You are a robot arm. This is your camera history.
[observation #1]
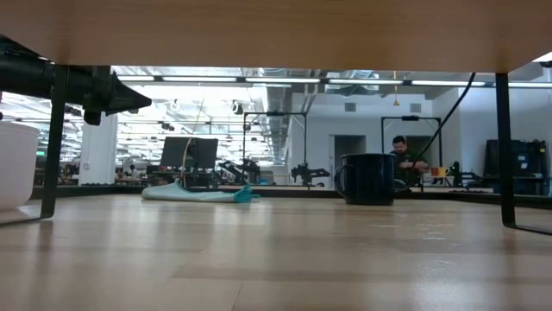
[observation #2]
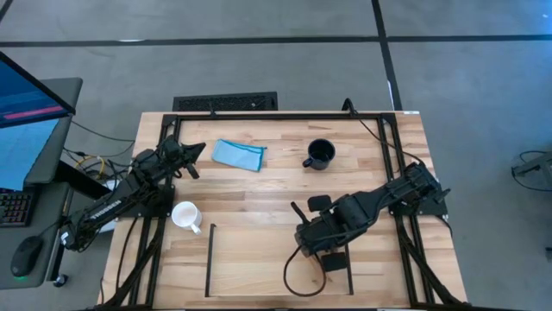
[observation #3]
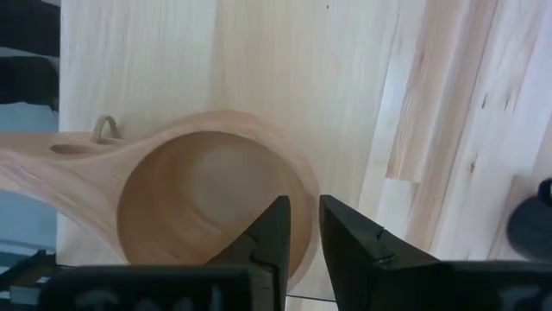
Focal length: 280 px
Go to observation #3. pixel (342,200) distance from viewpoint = 7.3 inches
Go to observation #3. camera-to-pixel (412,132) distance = 12.8 inches
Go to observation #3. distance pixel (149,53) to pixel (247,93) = 2.5 inches
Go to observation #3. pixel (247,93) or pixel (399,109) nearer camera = Pixel (247,93)
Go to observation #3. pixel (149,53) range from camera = 6.5 inches
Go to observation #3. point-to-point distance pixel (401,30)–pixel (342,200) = 8.9 inches
